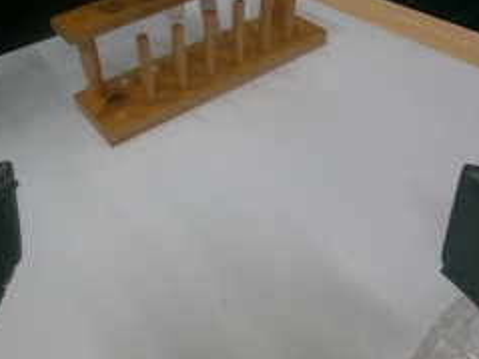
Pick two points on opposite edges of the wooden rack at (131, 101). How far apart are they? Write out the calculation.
Physical size ≈ 19.4 cm
Edge pixels: (87, 79), (294, 7)
Size in the image = sqrt((294 - 87)^2 + (79 - 7)^2) = 219 px
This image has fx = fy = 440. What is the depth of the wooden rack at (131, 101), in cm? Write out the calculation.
Distance = focal length * physical size / size in the image = 440 * 19.4 / 219 = 39.0 cm
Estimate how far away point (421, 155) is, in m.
0.31
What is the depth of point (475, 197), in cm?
7.9
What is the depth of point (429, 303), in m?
0.23
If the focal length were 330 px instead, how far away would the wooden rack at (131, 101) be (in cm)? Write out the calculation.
Distance = focal length * physical size / size in the image = 330 * 19.4 / 219 = 29.2 cm
